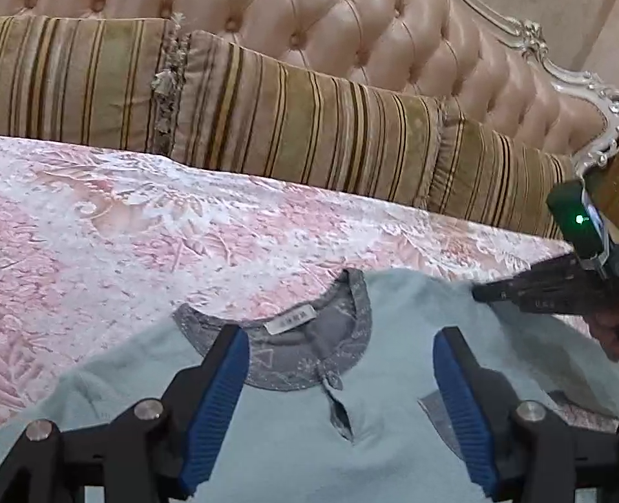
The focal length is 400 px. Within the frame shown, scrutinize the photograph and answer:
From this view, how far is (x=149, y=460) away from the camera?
6.5cm

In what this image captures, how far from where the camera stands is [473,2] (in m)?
0.908

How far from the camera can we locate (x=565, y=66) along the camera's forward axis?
3.968 feet

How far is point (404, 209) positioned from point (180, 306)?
322 millimetres

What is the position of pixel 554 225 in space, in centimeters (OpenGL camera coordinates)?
(67.0, 6.6, -94.4)

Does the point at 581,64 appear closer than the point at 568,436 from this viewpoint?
No

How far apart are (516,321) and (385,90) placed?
20.90 inches

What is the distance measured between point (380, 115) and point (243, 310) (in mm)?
523

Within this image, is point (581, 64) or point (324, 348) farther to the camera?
point (581, 64)

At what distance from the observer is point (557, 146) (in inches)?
41.51

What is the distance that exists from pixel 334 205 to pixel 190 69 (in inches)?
13.01

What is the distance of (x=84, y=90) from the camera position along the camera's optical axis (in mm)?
485

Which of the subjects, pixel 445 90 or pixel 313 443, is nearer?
pixel 313 443

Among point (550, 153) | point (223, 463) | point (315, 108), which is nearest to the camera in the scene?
point (223, 463)

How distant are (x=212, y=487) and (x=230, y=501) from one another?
0.012 m

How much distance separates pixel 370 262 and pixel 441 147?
528mm

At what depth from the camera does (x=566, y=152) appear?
1083 mm

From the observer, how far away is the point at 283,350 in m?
0.256

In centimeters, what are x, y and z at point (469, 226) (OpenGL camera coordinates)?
(21.9, 3.4, -51.8)

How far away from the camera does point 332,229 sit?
39.2 centimetres

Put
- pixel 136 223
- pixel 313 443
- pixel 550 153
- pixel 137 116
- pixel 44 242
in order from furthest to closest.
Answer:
1. pixel 550 153
2. pixel 137 116
3. pixel 136 223
4. pixel 44 242
5. pixel 313 443

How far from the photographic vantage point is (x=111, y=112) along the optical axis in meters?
0.518

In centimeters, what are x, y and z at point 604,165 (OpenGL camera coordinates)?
(103.4, 29.8, -110.0)
